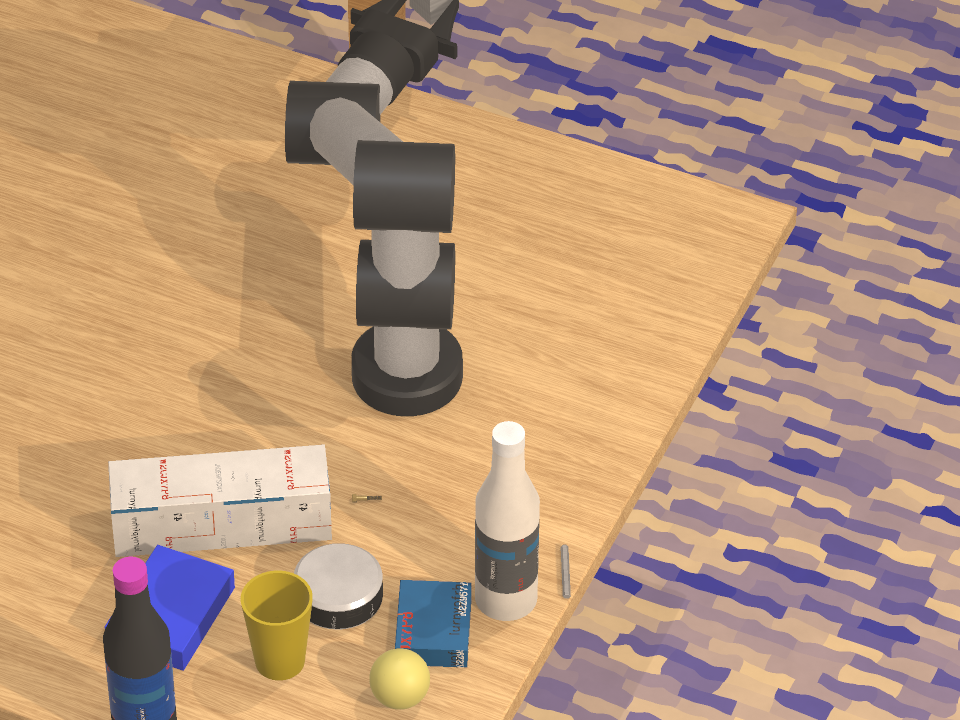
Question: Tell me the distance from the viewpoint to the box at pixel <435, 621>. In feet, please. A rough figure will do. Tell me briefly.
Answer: Maybe 11 feet.

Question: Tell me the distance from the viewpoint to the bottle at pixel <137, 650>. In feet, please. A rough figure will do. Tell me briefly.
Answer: Maybe 11 feet.

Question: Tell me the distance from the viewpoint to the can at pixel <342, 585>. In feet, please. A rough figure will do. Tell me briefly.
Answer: Maybe 11 feet.

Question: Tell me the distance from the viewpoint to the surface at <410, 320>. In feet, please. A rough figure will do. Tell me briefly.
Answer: Maybe 12 feet.

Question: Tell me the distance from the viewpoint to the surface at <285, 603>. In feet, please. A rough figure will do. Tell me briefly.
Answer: Maybe 11 feet.

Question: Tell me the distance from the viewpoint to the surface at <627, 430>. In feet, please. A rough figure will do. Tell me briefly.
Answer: Maybe 12 feet.

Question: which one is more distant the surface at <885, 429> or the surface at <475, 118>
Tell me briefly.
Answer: the surface at <885, 429>

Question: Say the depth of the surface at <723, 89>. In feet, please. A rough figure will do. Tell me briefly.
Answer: It's roughly 17 feet from the lens.

